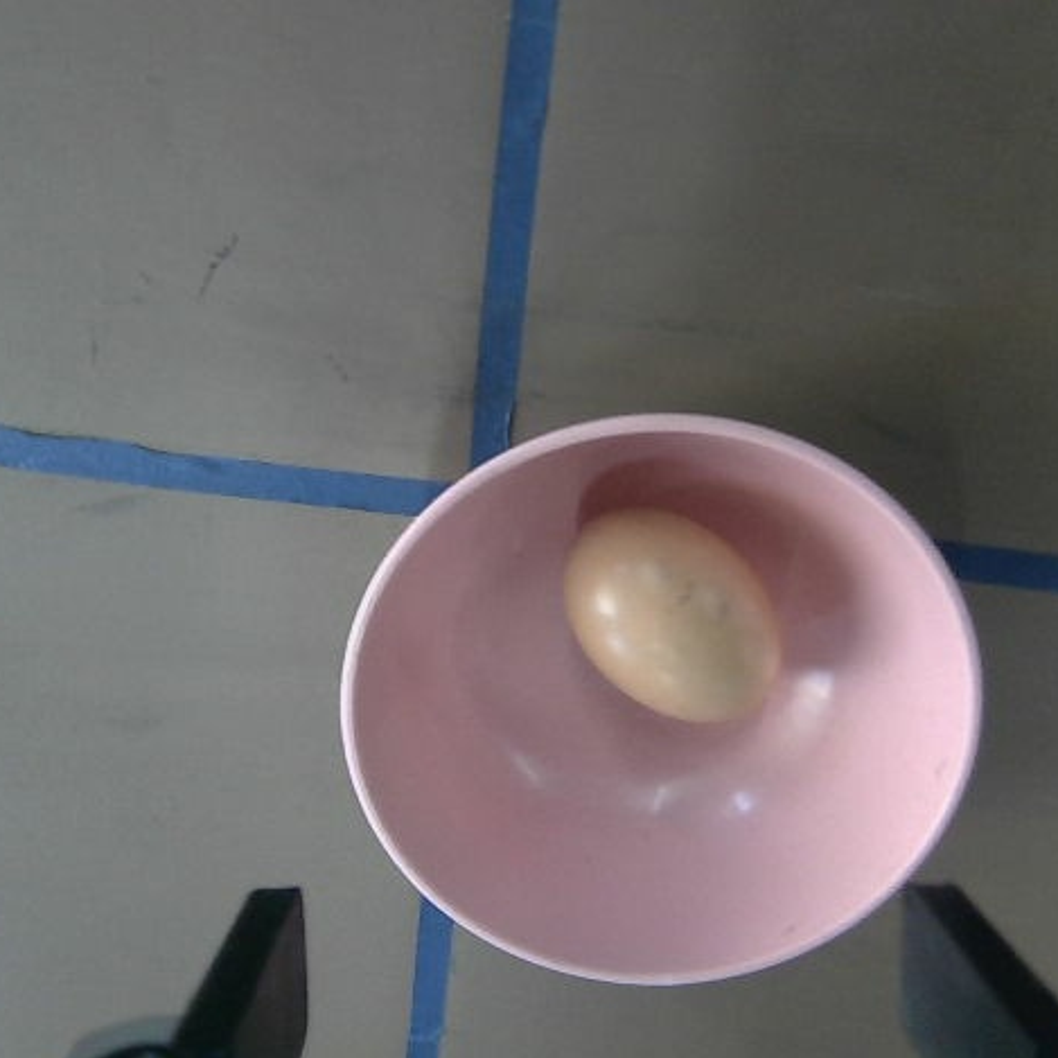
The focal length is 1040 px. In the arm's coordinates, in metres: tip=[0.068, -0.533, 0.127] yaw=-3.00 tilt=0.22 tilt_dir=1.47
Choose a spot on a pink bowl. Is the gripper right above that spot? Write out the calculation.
Pink bowl: at (531, 856)
Where the gripper would land: (588, 661)
Gap right in the picture ≈ -0.014 m
Gap up in the picture ≈ -0.050 m
Picture right, in the arm's axes = (cos(yaw), sin(yaw)) = (cos(-3.00), sin(-3.00)) = (-0.990, -0.141)
Picture up, in the arm's axes = (-sin(yaw), cos(yaw)) = (0.141, -0.990)
Move = gap right × picture right + gap up × picture up = -0.014 × (-0.990, -0.141) + (-0.050) × (0.141, -0.990) = (0.007, 0.051) m
New position = tip + move = (0.068, -0.533) + (0.007, 0.051) = (0.075, -0.482) m
Distance to move = √(0.007² + 0.051²) = 0.051 m
Lined up (within 0.02 m)? 0.051 ≥ 0.02, so no
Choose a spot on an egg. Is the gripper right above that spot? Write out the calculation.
Egg: at (673, 612)
Where the gripper would land: (588, 661)
Gap right in the picture ≈ 0.019 m
Gap up in the picture ≈ 0.015 m
Picture right, in the arm's axes = (cos(yaw), sin(yaw)) = (cos(-3.00), sin(-3.00)) = (-0.990, -0.141)
Picture up, in the arm's axes = (-sin(yaw), cos(yaw)) = (0.141, -0.990)
Move = gap right × picture right + gap up × picture up = 0.019 × (-0.990, -0.141) + 0.015 × (0.141, -0.990) = (-0.017, -0.018) m
New position = tip + move = (0.068, -0.533) + (-0.017, -0.018) = (0.051, -0.551) m
Distance to move = √((-0.017)² + (-0.018)²) = 0.025 m
Lined up (within 0.02 m)? 0.025 ≥ 0.02, so no
